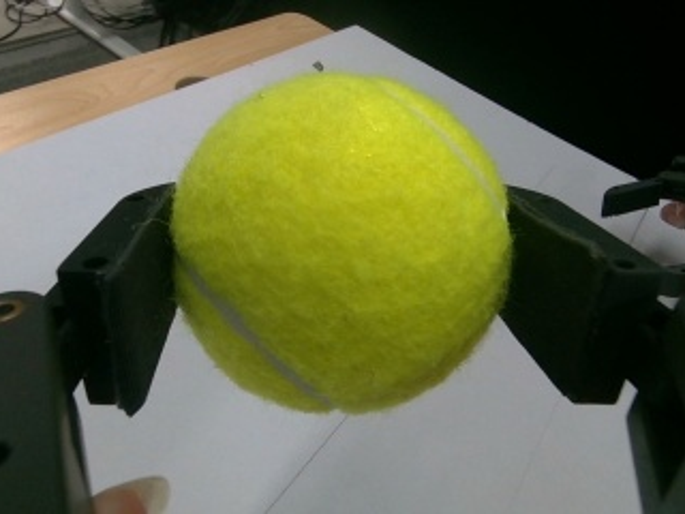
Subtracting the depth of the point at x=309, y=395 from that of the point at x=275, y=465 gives 137 mm.
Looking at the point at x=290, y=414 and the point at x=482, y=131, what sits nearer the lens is the point at x=290, y=414.
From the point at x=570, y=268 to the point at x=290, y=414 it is 191 mm.
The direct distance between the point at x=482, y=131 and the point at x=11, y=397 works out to 510 mm.
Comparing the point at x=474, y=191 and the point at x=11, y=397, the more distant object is the point at x=474, y=191.
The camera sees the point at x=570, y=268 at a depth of 87 mm.
